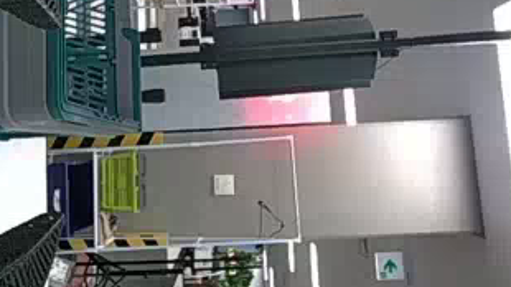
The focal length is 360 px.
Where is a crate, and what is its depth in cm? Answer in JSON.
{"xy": [121, 182], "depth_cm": 197.2}
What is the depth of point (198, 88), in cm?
235.7
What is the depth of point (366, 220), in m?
2.141
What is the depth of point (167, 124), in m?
2.327
